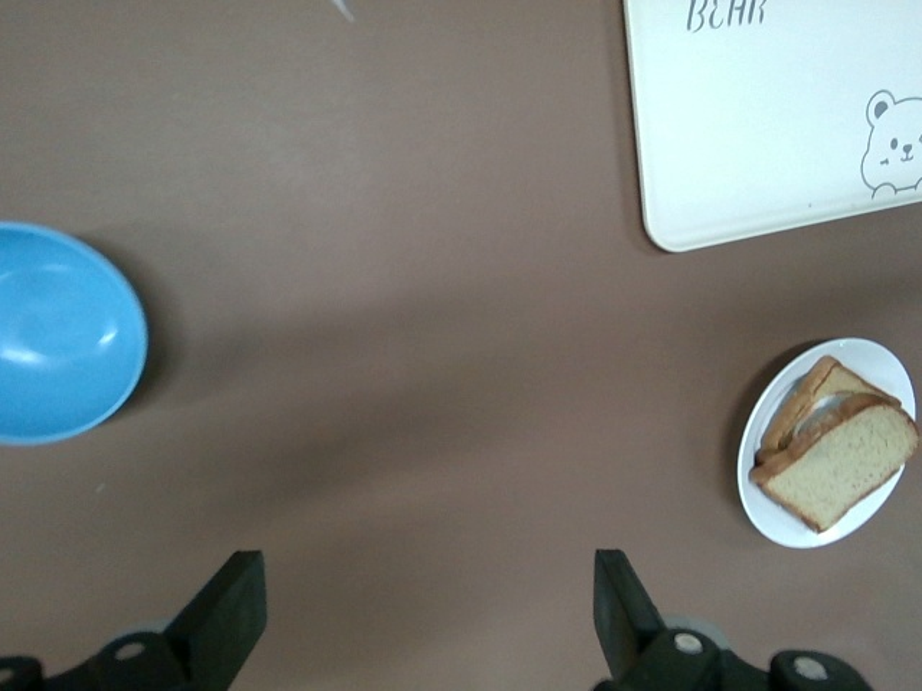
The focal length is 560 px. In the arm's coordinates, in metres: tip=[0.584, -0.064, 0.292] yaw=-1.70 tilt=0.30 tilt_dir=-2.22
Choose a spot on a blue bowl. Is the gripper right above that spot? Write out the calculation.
Blue bowl: at (72, 315)
Going straight down, the gripper lands at: (356, 348)
Gap right in the picture ~ -0.187 m
Gap up in the picture ~ 0.039 m
Picture right, in the arm's axes = (cos(yaw), sin(yaw)) = (cos(-1.70), sin(-1.70)) = (-0.129, -0.992)
Picture up, in the arm's axes = (-sin(yaw), cos(yaw)) = (0.992, -0.129)
Move = gap right * picture right + gap up * picture up = -0.187 * (-0.129, -0.992) + 0.039 * (0.992, -0.129) = (0.063, 0.180) m
Goal = tip + move = (0.584, -0.064) + (0.063, 0.180) = (0.647, 0.116) m
Distance to move = sqrt(0.063**2 + 0.180**2) = 0.191 m
Lined up (within 0.02 m)? 0.191 >= 0.02, so no
